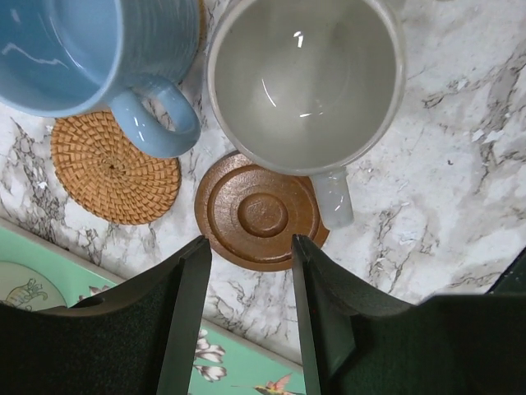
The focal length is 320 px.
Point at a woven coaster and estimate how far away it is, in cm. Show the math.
Position in the image: (128, 187)
Edges: (53, 129), (167, 209)
Span in the image = √((167 - 53)² + (209 - 129)²) = 139 px
Real span ≈ 10.6 cm
Distance from the camera = focal length × real span / span in the image = 320 × 10.6 / 139 = 24.4 cm
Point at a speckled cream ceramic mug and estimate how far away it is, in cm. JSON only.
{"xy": [306, 76], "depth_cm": 19.7}
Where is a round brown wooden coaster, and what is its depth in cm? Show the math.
Position in the image: (251, 207)
Edges: (197, 194), (325, 240)
Span in the image = √((325 - 197)² + (240 - 194)²) = 136 px
Real span ≈ 10.9 cm
Distance from the camera = focal length × real span / span in the image = 320 × 10.9 / 136 = 25.6 cm
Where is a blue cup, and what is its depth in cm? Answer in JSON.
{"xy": [77, 57], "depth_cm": 20.8}
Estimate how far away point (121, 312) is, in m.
0.063
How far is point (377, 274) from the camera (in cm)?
28.2
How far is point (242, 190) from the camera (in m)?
0.250
